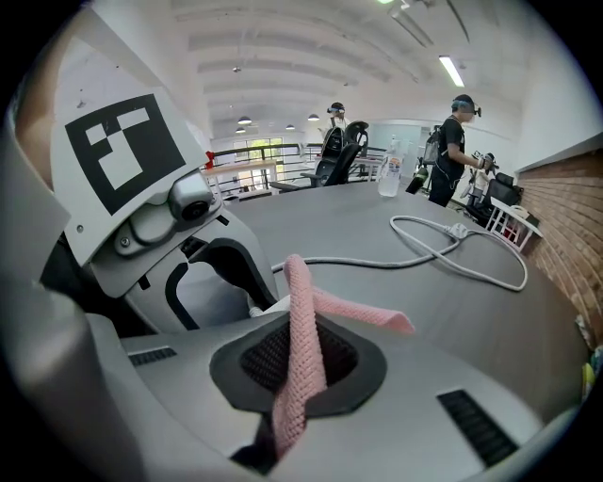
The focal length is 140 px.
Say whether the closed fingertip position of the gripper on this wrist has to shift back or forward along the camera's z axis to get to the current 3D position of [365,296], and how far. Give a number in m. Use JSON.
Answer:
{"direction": "forward", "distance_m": 0.050}

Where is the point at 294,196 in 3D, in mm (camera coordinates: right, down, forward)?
(-28, -147, 467)

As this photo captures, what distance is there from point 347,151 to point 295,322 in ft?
3.344

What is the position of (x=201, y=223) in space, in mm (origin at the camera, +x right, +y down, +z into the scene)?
(-77, -12, 95)

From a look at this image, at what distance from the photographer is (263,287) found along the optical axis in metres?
0.128

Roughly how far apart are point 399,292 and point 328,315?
0.419ft

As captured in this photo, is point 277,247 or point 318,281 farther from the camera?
point 277,247

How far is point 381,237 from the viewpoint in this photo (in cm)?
25.5

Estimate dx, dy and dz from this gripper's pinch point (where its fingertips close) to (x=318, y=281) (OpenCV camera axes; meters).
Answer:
(0.028, 0.001, 0.071)

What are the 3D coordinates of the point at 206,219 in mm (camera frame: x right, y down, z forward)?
(-75, -16, 99)

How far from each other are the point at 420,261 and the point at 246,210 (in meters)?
0.418

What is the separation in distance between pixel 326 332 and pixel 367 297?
10.3cm

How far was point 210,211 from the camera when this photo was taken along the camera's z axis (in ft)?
0.315

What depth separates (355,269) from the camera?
19.2cm

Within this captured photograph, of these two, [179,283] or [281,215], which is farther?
[281,215]

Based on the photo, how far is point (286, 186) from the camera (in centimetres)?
100.7

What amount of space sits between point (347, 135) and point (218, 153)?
2.642 m

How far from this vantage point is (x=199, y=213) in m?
0.085

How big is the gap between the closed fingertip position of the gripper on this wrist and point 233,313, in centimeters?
8.6

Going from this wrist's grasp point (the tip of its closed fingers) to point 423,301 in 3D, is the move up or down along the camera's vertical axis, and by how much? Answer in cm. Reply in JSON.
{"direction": "down", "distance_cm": 2.5}

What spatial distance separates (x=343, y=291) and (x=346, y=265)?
47 millimetres

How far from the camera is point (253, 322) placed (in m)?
0.079

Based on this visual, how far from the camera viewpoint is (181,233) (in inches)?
3.27

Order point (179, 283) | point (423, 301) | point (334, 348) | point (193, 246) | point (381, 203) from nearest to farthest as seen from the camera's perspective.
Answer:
1. point (334, 348)
2. point (193, 246)
3. point (423, 301)
4. point (179, 283)
5. point (381, 203)

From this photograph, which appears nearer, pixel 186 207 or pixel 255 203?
pixel 186 207

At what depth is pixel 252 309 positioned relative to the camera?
0.127m

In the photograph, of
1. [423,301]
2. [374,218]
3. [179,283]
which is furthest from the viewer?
[374,218]
